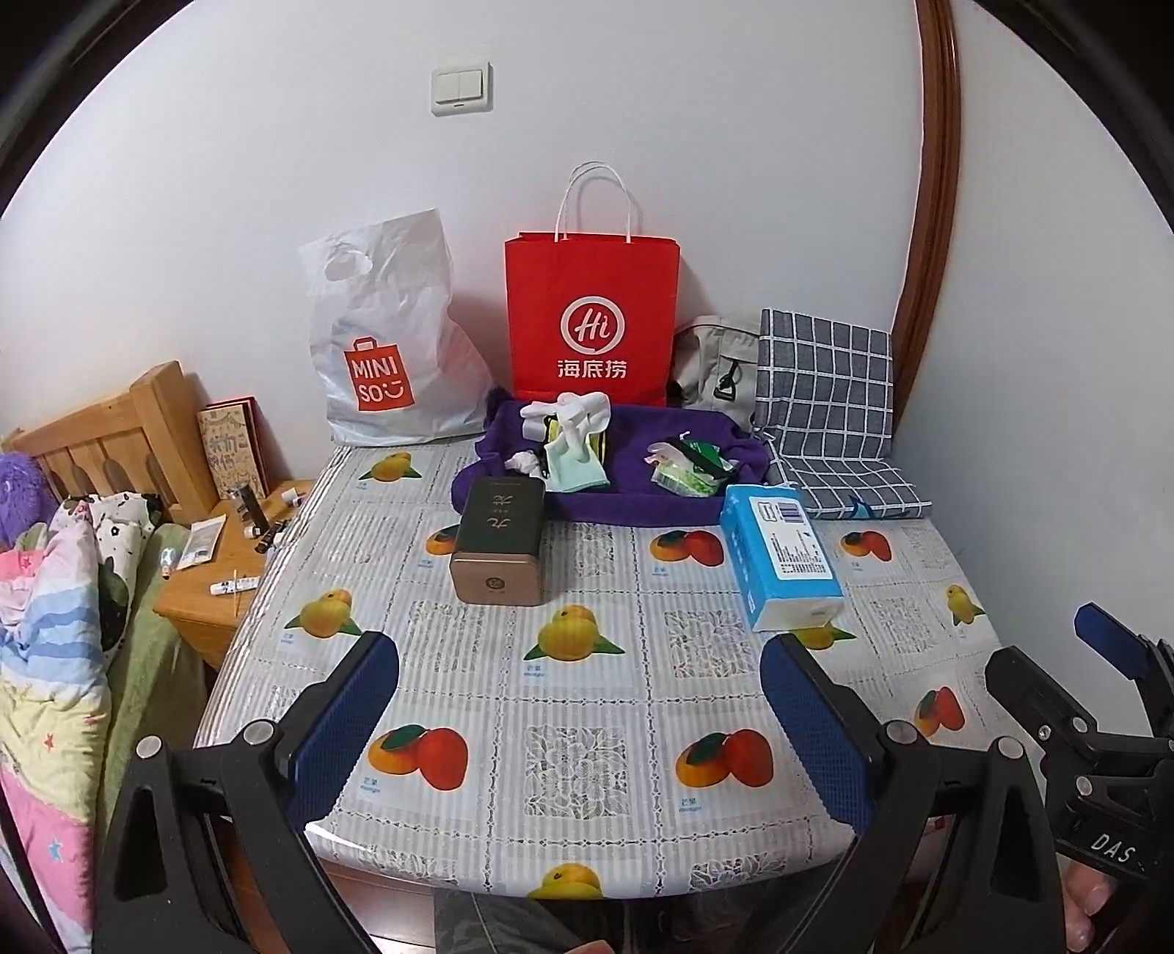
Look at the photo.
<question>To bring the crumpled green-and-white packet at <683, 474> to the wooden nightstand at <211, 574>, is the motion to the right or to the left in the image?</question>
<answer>left</answer>
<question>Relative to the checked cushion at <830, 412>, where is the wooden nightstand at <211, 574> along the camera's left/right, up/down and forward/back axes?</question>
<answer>41.4 inches left, 10.5 inches down, 1.0 inches forward</answer>
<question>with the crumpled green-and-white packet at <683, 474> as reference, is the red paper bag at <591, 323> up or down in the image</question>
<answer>up</answer>
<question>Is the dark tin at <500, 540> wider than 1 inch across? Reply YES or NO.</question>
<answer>YES</answer>
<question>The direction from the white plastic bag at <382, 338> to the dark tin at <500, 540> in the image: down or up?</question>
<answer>down</answer>
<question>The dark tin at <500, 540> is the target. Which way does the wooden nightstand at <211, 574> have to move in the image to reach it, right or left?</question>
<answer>right</answer>
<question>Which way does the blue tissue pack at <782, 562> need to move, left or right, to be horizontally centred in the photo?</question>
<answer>left</answer>
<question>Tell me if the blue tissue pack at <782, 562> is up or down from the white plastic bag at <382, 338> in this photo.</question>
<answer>down</answer>
